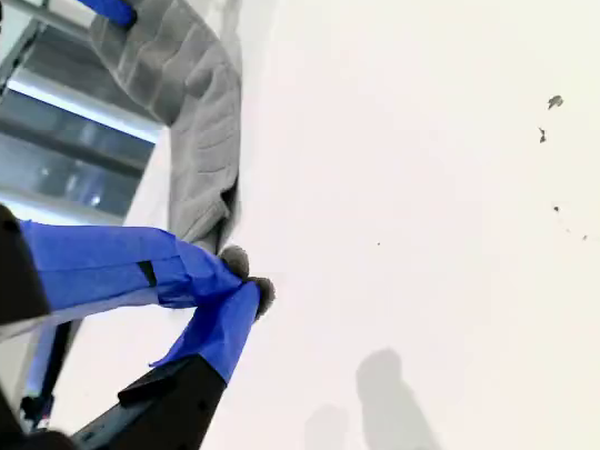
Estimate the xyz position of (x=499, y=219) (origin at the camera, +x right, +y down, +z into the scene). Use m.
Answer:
(0.050, -0.001, 0.129)

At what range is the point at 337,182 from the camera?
0.200 m

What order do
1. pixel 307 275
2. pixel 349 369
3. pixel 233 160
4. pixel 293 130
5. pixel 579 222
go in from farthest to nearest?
pixel 233 160
pixel 293 130
pixel 307 275
pixel 349 369
pixel 579 222

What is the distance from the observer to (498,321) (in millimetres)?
120

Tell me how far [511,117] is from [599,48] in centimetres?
2.5

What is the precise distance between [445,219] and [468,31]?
0.062m

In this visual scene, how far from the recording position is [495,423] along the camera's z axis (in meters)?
0.113

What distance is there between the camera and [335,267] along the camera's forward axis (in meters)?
0.183

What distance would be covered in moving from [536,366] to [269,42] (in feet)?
0.896

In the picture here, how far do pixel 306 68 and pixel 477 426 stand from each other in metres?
0.199

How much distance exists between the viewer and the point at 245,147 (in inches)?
12.07

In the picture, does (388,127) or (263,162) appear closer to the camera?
(388,127)

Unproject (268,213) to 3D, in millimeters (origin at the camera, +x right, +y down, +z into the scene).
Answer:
(-16, -5, 247)

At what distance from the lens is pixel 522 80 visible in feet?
0.446

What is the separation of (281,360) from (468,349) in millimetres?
89

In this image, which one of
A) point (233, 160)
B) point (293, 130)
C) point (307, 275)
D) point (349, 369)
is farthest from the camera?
point (233, 160)

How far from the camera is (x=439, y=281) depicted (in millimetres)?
139

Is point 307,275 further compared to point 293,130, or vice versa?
point 293,130

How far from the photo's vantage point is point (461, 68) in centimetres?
15.8

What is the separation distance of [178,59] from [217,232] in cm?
19.2

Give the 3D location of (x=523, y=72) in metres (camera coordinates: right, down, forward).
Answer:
(0.060, -0.040, 0.136)

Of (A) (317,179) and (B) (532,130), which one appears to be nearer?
(B) (532,130)

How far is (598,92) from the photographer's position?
11.6cm
